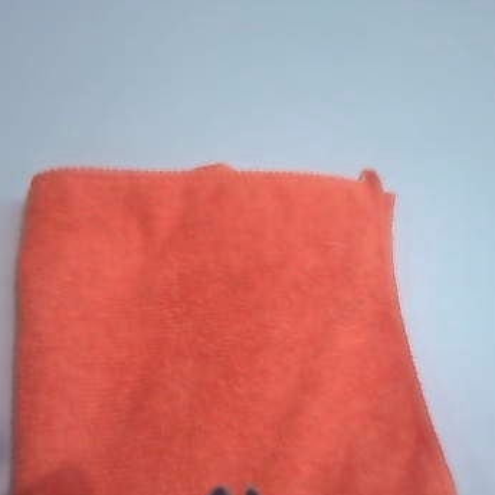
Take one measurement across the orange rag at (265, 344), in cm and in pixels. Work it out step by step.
Real size ≈ 14.8 cm
Edge pixels: (16, 377), (403, 327)
Size in the image = √((403 - 16)² + (377 - 327)²) = 390 px
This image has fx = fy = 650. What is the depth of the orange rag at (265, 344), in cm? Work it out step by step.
Depth = focal length × real size / size in the image = 650 × 14.8 / 390 = 24.7 cm
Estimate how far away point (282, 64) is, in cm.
35.4
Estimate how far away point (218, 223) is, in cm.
27.0
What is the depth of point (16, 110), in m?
0.306
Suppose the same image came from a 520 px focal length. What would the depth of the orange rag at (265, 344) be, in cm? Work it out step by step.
Depth = focal length × real size / size in the image = 520 × 14.8 / 390 = 19.7 cm
